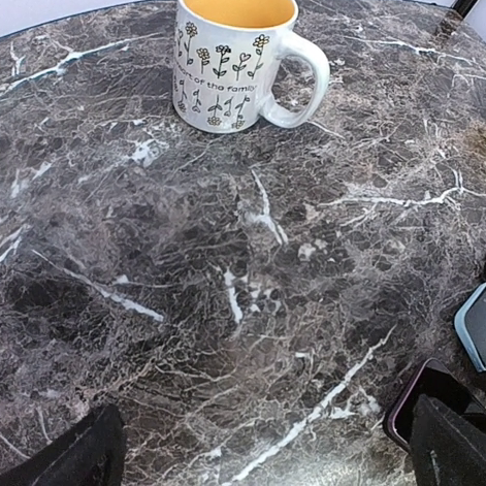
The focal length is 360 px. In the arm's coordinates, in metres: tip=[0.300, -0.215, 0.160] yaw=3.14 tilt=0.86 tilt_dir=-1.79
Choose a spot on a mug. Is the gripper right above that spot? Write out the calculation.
Mug: at (235, 36)
Where the gripper would land: (215, 403)
Error right in the image: about -0.009 m (measured in the arm's xy plane; from this camera angle, the point appears right of the landing spot)
Error up in the image: about 0.214 m
Image right, in the arm's axes = (cos(yaw), sin(yaw)) = (cos(3.14), sin(3.14)) = (-1.000, 0.002)
Image up, in the arm's axes = (-sin(yaw), cos(yaw)) = (-0.002, -1.000)
Move = error right * image right + error up * image up = -0.009 * (-1.000, 0.002) + 0.214 * (-0.002, -1.000) = (0.009, -0.214) m
Goal = tip + move = (0.300, -0.215) + (0.009, -0.214) = (0.309, -0.429) m
Length of the move = sqrt(0.009^2 + (-0.214)^2) = 0.214 m
Lined up (within 0.02 m)? 0.214 >= 0.02, so no
